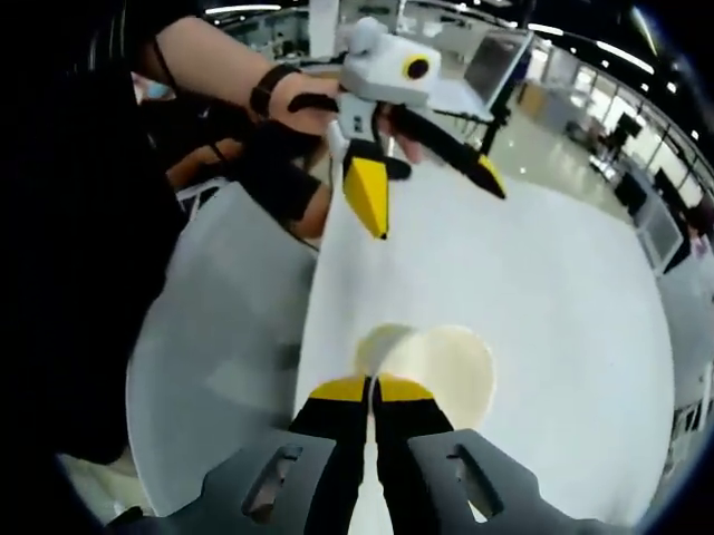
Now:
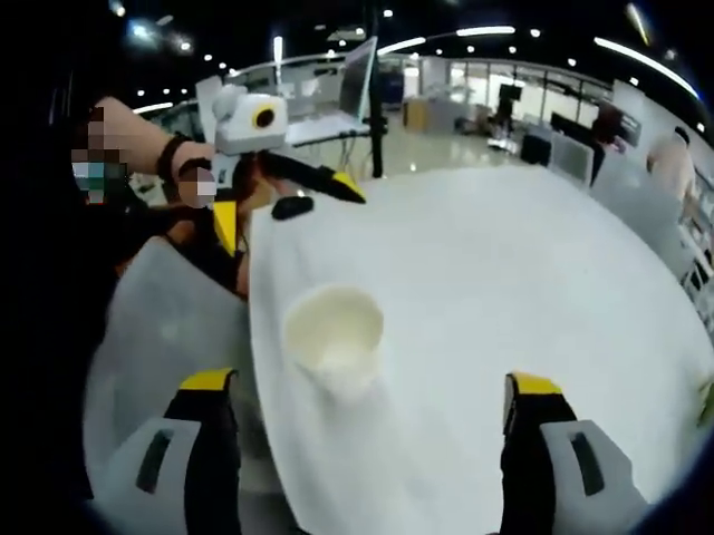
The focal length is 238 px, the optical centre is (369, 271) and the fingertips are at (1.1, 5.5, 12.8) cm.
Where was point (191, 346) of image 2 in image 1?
[249, 299]
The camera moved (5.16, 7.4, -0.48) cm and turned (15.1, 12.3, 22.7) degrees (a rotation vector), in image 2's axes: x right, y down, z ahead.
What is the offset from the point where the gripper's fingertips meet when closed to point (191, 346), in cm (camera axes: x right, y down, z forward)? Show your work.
Match in image 1: (249, 299)
Lens distortion: too large to triangulate
Depth ≈ 20.8 cm
Right of the camera ≈ -20.7 cm
Down from the camera ≈ 8.6 cm
Offset = (right, down, depth) - fingertips = (-20.7, 8.6, 20.8) - (1.1, 5.5, 12.8) = (-21.8, 3.1, 8.0) cm
Is that point where the fingertips would close? no
